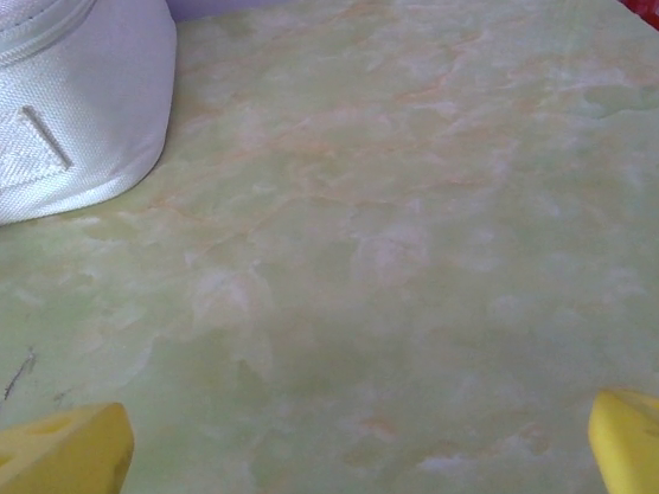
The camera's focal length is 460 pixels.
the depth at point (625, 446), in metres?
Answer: about 0.081m
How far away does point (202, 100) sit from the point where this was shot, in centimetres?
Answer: about 30.0cm
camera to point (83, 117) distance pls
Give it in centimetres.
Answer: about 20.9cm
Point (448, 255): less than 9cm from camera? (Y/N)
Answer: N
